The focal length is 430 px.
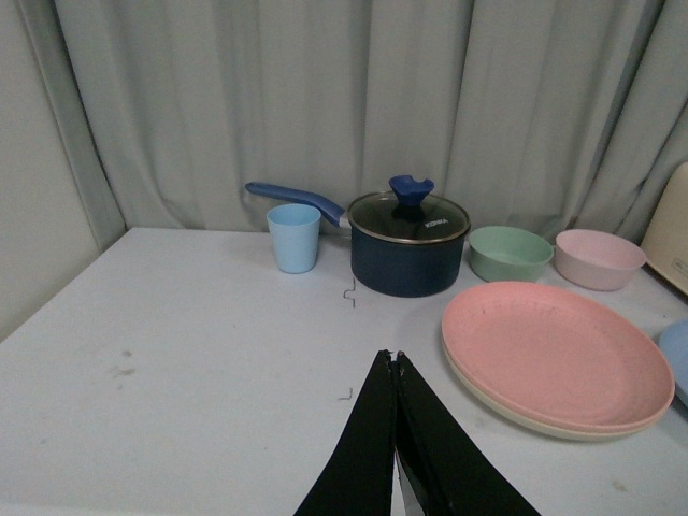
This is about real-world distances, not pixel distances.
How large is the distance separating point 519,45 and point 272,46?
0.313 m

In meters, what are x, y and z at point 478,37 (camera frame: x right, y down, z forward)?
(0.168, -0.282, 0.529)

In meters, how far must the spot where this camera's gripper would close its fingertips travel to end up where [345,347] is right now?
0.397

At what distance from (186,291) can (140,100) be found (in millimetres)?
281

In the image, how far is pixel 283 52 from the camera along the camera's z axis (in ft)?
1.816

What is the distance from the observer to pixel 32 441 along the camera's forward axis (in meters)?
0.384

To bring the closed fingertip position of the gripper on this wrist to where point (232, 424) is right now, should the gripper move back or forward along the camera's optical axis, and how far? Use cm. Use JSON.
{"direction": "forward", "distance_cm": 30.1}

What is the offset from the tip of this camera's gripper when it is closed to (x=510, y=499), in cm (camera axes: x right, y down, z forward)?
(1.5, 1.2, -4.1)

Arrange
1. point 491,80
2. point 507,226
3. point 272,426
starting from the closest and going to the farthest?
point 272,426
point 491,80
point 507,226

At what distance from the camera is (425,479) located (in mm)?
70

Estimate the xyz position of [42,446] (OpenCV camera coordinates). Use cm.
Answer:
(-27.0, 16.3, 38.1)

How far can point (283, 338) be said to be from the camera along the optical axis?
19.97 inches

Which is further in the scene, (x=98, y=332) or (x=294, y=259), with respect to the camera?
(x=294, y=259)

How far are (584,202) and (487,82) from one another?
0.857 ft

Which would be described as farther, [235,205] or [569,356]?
[235,205]

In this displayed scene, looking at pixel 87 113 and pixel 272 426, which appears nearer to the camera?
pixel 272 426

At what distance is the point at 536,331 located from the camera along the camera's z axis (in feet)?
1.663

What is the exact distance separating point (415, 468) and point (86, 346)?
521 mm

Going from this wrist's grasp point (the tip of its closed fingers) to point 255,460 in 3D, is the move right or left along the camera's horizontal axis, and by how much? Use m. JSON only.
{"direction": "left", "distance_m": 0.086}

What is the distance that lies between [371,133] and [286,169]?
0.139 metres

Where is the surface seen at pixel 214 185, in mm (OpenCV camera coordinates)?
(-205, -124, 676)

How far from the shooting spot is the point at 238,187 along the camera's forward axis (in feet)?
2.227

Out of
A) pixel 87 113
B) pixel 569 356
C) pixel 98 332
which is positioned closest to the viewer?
pixel 569 356

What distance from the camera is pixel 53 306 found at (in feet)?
1.819

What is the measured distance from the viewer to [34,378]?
447mm

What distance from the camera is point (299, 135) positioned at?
0.618 metres

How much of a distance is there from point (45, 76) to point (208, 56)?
0.203 meters
